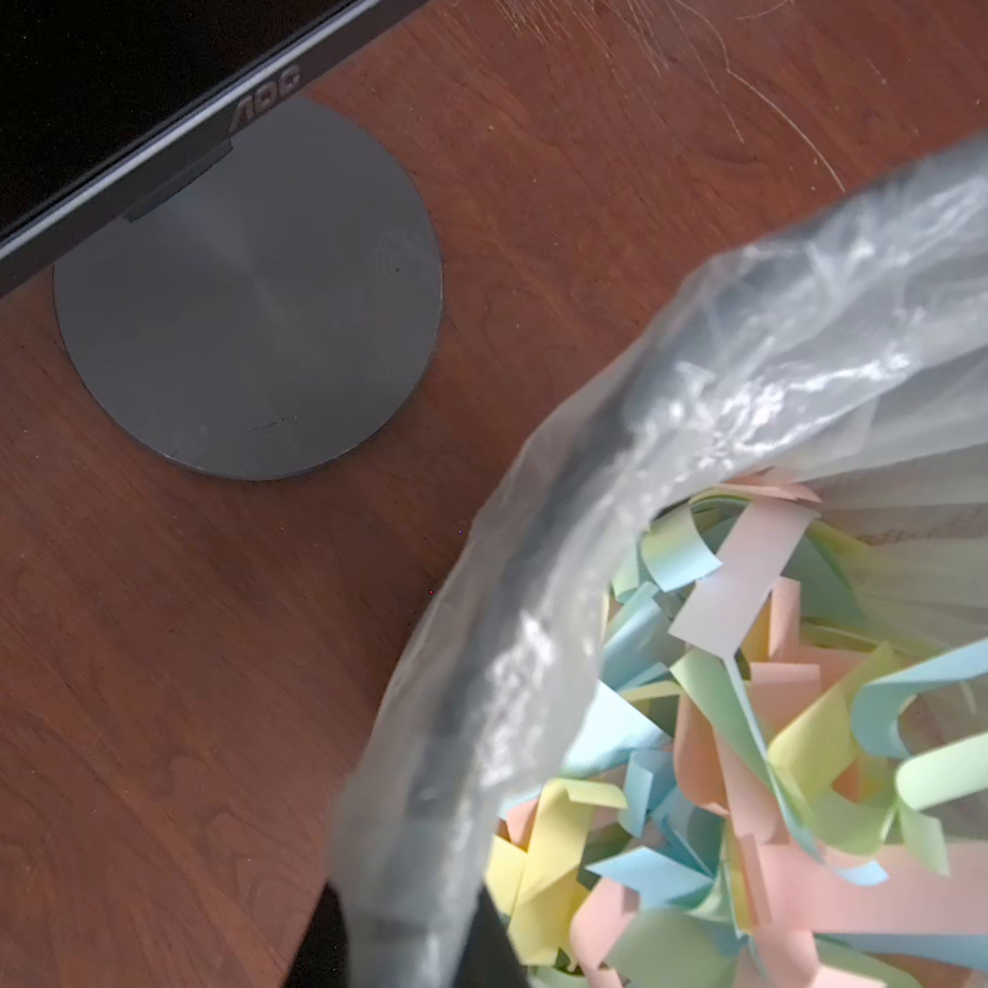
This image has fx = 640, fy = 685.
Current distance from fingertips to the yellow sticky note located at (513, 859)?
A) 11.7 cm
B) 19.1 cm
A)
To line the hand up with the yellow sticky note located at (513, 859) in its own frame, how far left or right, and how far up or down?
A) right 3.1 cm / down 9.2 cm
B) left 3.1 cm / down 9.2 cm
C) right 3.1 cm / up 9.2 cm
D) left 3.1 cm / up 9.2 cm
A)
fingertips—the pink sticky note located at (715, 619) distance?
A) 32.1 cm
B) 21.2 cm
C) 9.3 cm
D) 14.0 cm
D)
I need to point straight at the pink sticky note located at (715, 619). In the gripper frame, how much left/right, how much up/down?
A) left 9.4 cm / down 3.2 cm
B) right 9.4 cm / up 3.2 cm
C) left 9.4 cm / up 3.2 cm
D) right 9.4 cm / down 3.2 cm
D)
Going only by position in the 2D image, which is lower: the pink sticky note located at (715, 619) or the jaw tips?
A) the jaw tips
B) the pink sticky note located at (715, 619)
A)
